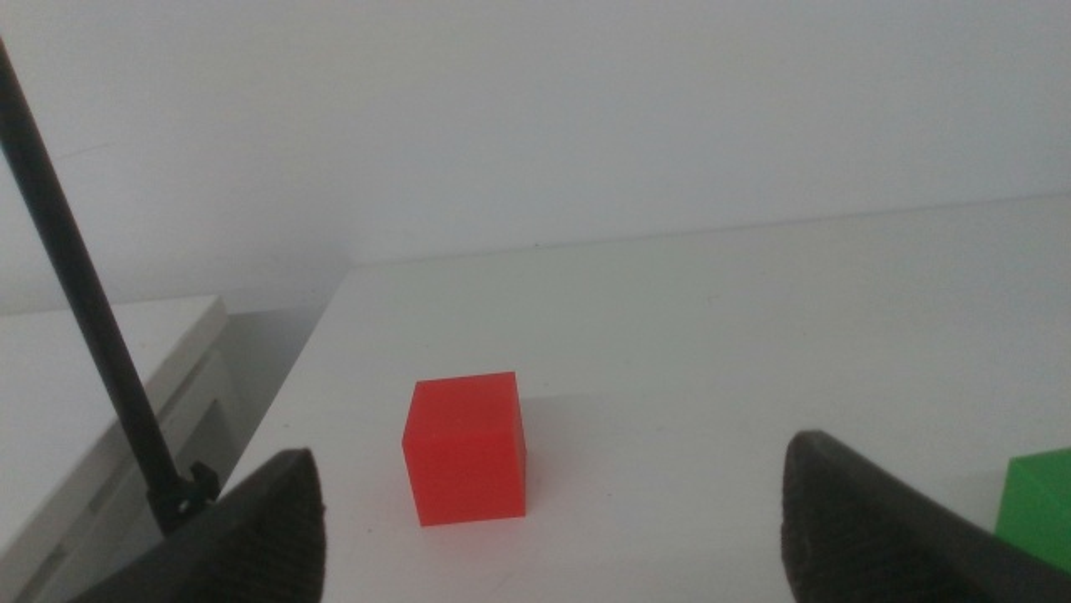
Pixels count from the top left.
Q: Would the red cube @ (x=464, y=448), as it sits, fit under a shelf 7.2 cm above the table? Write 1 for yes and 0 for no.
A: 1
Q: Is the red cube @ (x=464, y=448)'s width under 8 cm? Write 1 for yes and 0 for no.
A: 1
